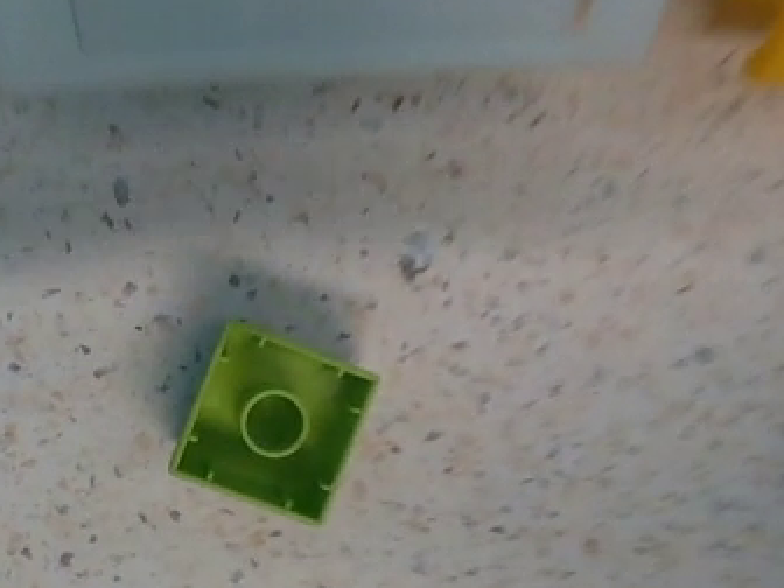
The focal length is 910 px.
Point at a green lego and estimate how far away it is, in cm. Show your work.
Position in the image: (276, 423)
Edge pixels: (196, 391), (348, 452)
Span in the image = sqrt((348 - 196)^2 + (452 - 391)^2) = 164 px
Physical span: about 3.1 cm
Distance from the camera = focal length * physical span / span in the image = 910 * 3.1 / 164 = 17.2 cm
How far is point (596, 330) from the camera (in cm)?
20.7
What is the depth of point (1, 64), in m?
0.151
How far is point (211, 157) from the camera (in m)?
0.190
